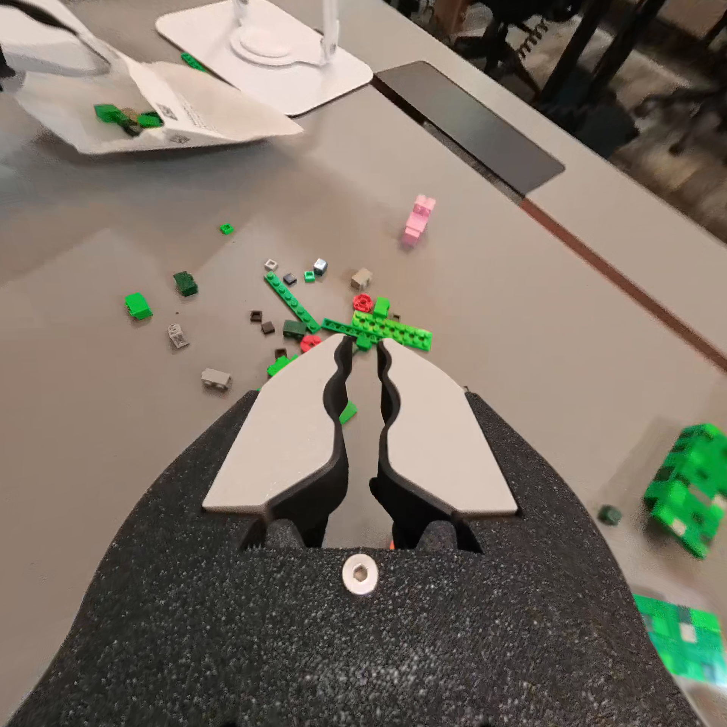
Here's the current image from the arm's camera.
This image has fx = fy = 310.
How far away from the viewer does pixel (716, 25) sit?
86.4 inches.

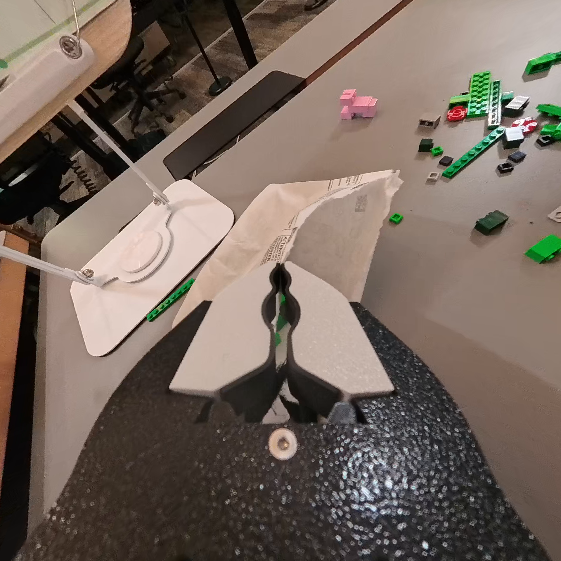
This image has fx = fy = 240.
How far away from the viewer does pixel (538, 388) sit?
5.1 inches.

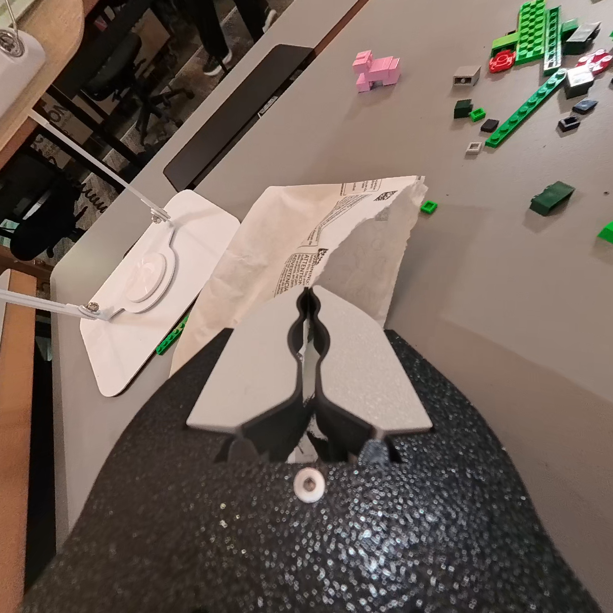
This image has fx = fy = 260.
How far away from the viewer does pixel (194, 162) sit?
14.2 inches.

